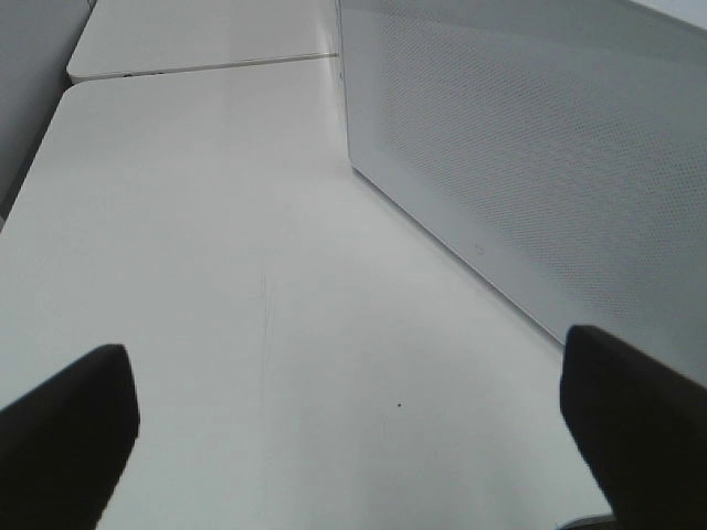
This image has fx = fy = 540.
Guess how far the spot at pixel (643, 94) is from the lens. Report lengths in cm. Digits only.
25.5
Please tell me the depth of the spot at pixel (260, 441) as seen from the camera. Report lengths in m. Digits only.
0.371
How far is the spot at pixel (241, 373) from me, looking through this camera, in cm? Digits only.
40.6
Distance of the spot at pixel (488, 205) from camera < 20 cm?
No.
